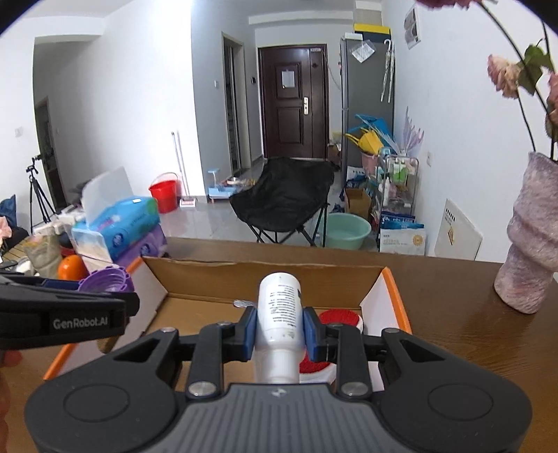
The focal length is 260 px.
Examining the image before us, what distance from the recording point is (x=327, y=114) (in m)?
3.94

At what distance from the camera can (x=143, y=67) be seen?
6.539 feet

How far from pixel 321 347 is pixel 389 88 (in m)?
2.91

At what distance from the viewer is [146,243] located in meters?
0.41

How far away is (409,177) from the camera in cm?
162.4

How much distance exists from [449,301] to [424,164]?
1.50 metres

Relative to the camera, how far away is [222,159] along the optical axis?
10.067 feet

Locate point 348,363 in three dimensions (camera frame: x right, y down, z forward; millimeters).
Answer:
(20, 32, 69)

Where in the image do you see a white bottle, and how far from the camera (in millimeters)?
(280, 314), 127 millimeters

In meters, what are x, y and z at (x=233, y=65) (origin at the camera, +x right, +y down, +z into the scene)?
(-0.691, -2.760, 3.069)

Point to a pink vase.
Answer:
(534,244)

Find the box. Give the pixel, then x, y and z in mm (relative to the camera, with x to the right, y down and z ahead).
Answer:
(265, 267), at (-18, 18, 312)

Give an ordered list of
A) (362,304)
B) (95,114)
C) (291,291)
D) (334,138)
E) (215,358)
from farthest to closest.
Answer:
(334,138)
(95,114)
(362,304)
(291,291)
(215,358)

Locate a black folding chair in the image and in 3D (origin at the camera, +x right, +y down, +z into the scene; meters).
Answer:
(283,199), at (0.017, -0.331, 1.608)

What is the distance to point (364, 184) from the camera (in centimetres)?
237.6

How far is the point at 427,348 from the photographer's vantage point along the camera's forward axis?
0.07 m

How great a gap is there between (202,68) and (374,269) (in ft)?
9.54

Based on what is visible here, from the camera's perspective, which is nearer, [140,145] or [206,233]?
[206,233]

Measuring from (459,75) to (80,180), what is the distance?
14.598 feet

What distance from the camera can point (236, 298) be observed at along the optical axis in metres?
0.35
